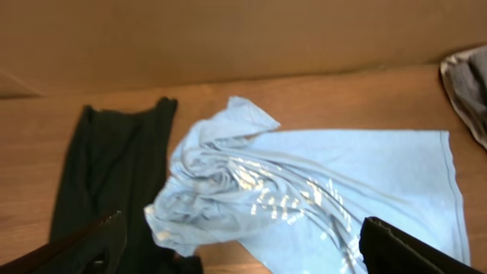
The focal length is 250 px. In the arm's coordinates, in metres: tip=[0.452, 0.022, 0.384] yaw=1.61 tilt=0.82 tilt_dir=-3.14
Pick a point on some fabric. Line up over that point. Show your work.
Fabric: pixel (278, 190)
Going straight down, the gripper lands at: (234, 230)
Gap right in the picture ≈ 0.085 m
Gap up in the picture ≈ 0.075 m
Picture right, in the arm's axes = (cos(yaw), sin(yaw)) = (cos(1.61), sin(1.61)) = (-0.039, 0.999)
Picture up, in the arm's axes = (-sin(yaw), cos(yaw)) = (-0.999, -0.039)
Move = gap right × picture right + gap up × picture up = 0.085 × (-0.039, 0.999) + 0.075 × (-0.999, -0.039) = (-0.078, 0.082) m
Goal = tip + move = (0.452, 0.022) + (-0.078, 0.082) = (0.374, 0.104) m
Distance to move = √((-0.078)² + 0.082²) = 0.113 m
Lined up before the move (within 0.02 m)? 0.113 ≥ 0.02, so no
